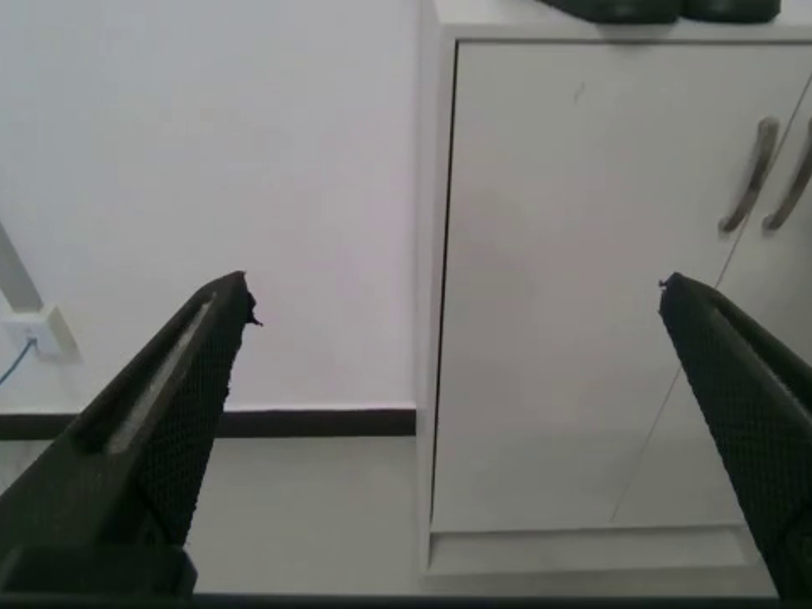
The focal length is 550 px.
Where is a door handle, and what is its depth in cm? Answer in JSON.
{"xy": [767, 126], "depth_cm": 35.1}
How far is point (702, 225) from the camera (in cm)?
40.2
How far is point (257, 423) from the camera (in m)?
0.873
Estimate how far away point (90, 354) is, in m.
0.783
